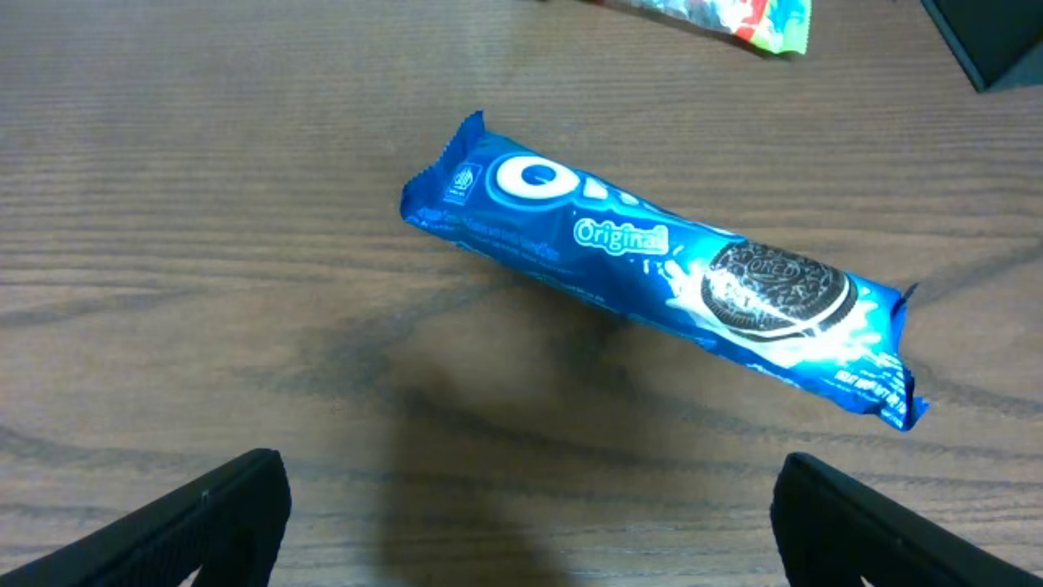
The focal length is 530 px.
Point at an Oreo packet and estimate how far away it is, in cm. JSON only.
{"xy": [791, 317], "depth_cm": 16.6}
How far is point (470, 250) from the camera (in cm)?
22.1
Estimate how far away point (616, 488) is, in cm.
18.7
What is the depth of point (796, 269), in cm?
17.1
